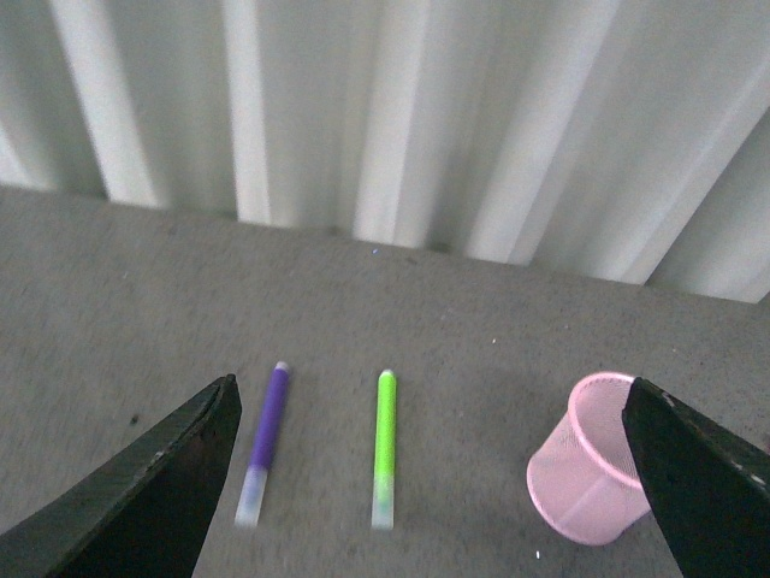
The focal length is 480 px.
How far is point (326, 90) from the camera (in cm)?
50.1
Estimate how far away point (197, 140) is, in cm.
55.5
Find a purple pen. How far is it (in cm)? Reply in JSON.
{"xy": [247, 514], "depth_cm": 32.7}
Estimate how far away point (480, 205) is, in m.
0.570
